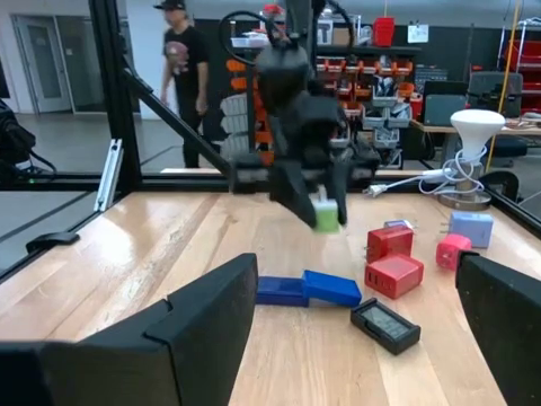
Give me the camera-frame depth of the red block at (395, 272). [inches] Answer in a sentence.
It's about 16.3 inches away.
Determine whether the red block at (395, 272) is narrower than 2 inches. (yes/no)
no
